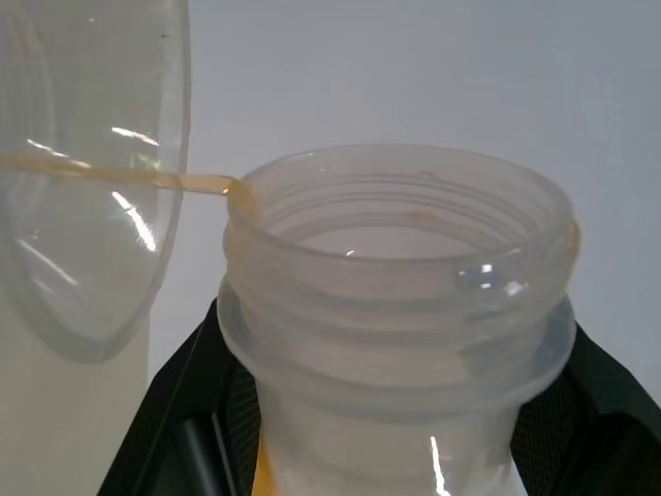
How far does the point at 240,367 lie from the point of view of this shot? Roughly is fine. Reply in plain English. In this image, the depth of the point at 240,367 is roughly 66 mm.
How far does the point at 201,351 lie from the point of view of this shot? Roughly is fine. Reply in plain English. In this image, the depth of the point at 201,351 is roughly 70 mm.
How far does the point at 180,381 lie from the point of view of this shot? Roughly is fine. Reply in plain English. In this image, the depth of the point at 180,381 is roughly 67 mm.
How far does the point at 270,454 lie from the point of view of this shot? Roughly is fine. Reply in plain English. In this image, the depth of the point at 270,454 is roughly 76 mm.
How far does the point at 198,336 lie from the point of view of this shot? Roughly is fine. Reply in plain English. In this image, the depth of the point at 198,336 is roughly 73 mm.
